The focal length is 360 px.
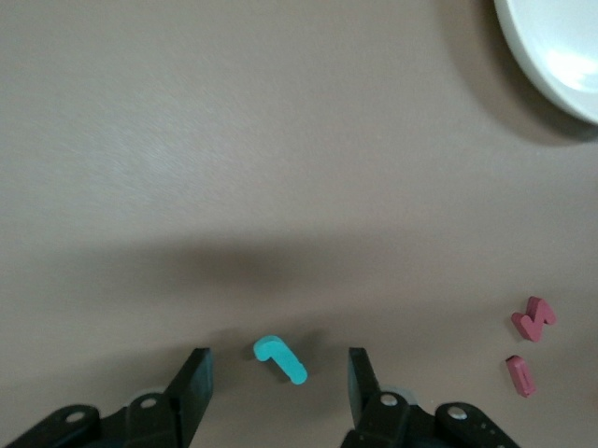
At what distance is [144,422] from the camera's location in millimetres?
102

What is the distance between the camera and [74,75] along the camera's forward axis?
0.167 metres

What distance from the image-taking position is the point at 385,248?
21.4cm

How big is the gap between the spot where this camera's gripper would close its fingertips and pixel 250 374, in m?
0.042

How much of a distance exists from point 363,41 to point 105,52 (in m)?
0.134

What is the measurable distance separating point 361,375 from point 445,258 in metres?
0.121

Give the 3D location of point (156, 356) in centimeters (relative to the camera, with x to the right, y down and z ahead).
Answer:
(-7.4, 6.6, 18.4)

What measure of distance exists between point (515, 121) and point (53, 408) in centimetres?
30.6

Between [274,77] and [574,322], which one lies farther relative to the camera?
[574,322]

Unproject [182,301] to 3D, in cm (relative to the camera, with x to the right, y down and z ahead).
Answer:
(-6.1, 3.8, 18.6)

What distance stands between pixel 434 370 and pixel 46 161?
0.244 m

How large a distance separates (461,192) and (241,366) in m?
0.166

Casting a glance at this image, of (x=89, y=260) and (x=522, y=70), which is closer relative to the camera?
(x=89, y=260)

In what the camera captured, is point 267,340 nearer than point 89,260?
No

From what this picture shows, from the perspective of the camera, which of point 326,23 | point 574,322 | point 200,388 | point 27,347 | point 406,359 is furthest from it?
point 574,322

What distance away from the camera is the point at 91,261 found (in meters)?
0.174

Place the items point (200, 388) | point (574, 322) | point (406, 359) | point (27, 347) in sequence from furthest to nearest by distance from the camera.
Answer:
point (574, 322) → point (406, 359) → point (27, 347) → point (200, 388)

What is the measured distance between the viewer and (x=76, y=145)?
0.169 m

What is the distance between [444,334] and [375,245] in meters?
0.076

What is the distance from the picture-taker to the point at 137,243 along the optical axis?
0.179 meters

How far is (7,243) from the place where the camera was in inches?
6.48

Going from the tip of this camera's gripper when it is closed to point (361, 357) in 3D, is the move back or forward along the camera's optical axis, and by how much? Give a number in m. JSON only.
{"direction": "back", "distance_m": 0.019}

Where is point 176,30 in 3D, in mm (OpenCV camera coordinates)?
(-62, -98, 177)

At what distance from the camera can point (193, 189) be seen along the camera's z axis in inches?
7.25

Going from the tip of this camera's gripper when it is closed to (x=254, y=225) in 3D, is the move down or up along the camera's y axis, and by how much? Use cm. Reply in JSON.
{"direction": "up", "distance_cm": 6.4}

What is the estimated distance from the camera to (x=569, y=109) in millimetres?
214

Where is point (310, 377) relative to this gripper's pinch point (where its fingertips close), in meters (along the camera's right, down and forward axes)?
(0.015, 0.024, 0.043)
